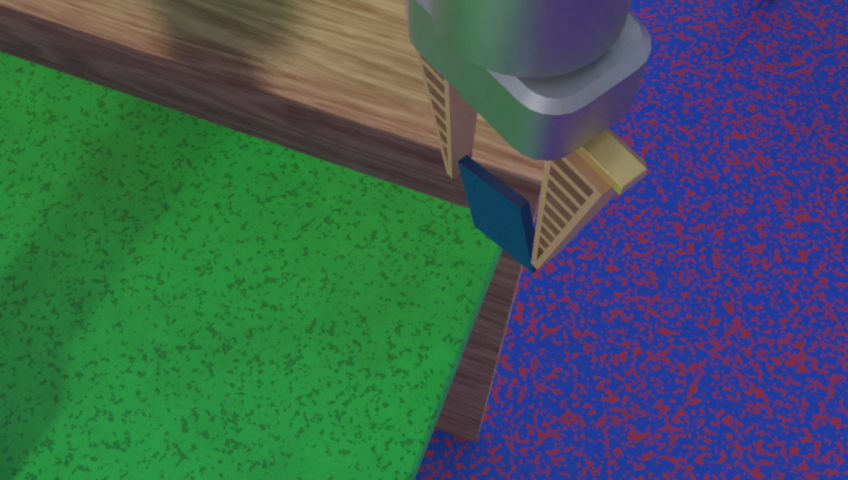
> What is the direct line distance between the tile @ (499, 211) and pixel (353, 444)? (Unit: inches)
6.8 inches
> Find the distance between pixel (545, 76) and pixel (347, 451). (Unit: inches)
11.9 inches
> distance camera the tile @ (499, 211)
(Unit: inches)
19.0 inches
